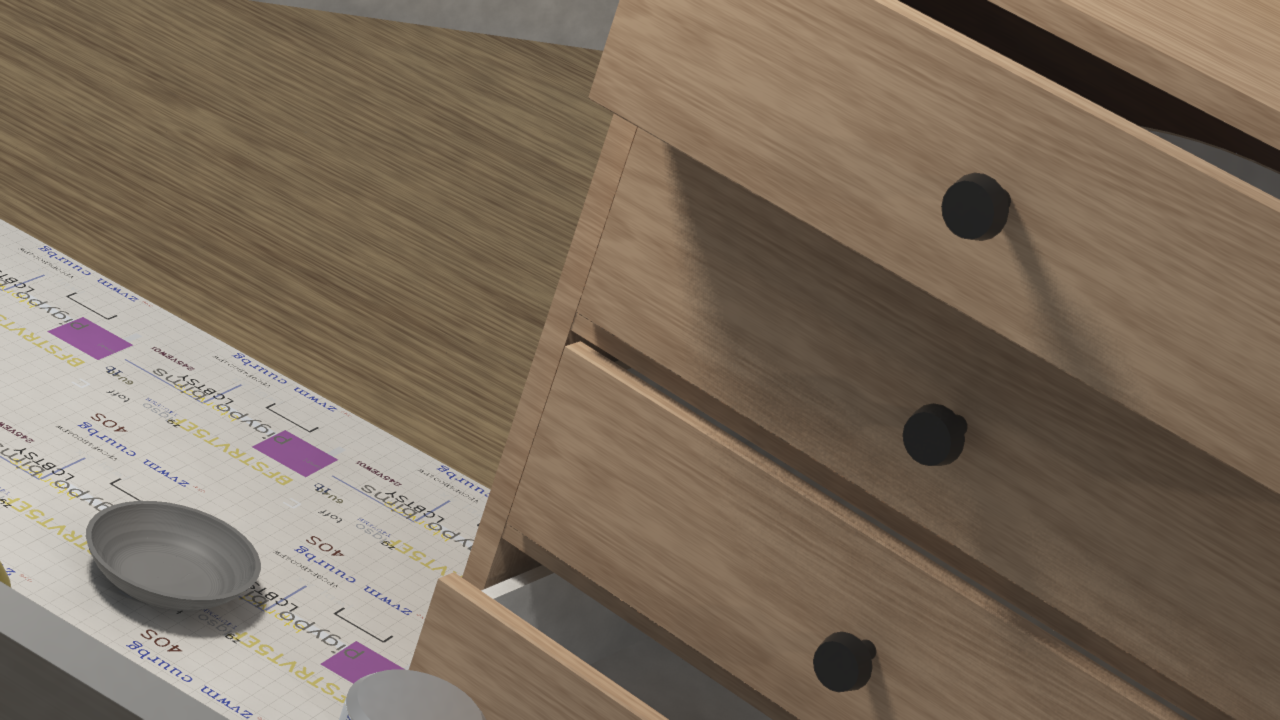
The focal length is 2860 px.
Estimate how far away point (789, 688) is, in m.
1.339
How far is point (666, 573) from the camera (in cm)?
136.7
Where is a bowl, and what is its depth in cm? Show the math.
Location: (172, 554)
Endpoints: (86, 532), (255, 580)
Size in the image = sqrt((255 - 86)^2 + (580 - 532)^2) = 176 px
Actual size: about 9.3 cm
Depth = focal length * actual size / size in the image = 2860 * 9.3 / 176 = 151.1 cm
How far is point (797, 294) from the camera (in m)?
1.294
